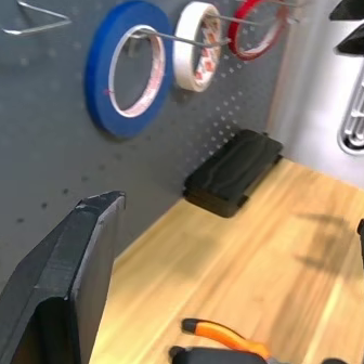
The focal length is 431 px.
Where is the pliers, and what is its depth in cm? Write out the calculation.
Pixel: (225, 335)
Endpoints: (182, 322), (268, 351)
Size in pixels = √((268 − 182)² + (351 − 322)²) = 91 px
Real size ≈ 9.1 cm
Distance from the camera = focal length × real size / size in pixels = 431 × 9.1 / 91 = 43.1 cm
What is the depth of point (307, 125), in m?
1.004
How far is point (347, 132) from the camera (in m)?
1.008
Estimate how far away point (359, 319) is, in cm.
48.6
